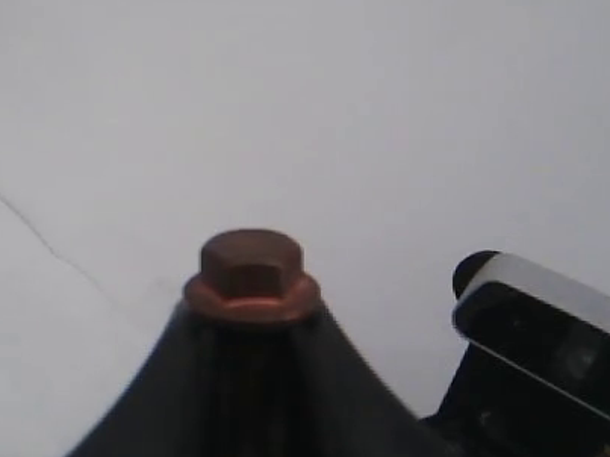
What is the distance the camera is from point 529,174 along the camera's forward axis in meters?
0.66

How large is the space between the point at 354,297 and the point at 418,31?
0.25 m

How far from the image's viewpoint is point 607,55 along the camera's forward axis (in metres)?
0.62

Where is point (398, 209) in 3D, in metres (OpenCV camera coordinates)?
(0.083, -0.018, 0.680)

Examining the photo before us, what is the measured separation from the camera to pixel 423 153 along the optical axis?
660 millimetres

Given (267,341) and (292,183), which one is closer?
(267,341)

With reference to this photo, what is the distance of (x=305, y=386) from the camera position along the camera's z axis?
91 millimetres

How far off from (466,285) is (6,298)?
1.585 feet

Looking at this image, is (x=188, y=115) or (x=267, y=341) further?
(x=188, y=115)

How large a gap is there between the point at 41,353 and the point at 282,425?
0.56 meters

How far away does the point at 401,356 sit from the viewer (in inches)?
28.61

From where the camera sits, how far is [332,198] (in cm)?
68.3

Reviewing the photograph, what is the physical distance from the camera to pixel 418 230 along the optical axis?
685 millimetres

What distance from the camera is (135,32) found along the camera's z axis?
0.65 meters

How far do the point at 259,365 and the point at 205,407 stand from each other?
17 millimetres

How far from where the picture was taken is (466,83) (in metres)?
0.64

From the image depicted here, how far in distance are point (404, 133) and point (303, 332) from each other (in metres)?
0.57

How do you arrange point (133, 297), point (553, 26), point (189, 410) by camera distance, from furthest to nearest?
point (133, 297), point (553, 26), point (189, 410)

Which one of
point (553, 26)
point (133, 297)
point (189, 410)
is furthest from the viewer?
point (133, 297)

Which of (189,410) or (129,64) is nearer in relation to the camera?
(189,410)

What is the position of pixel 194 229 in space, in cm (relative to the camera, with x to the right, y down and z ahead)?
(-10.5, 0.1, 70.6)

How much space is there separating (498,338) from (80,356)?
0.49 metres

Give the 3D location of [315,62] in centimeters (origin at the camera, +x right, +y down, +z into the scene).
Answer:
(1.0, -14.4, 64.2)
